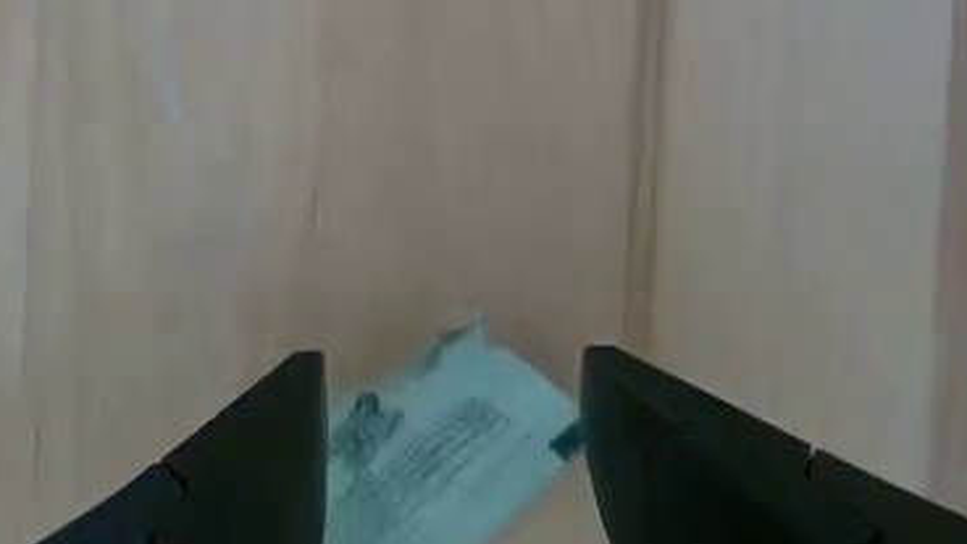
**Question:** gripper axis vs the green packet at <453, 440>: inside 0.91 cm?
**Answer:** No.

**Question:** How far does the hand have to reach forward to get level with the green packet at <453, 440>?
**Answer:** 1.4 cm.

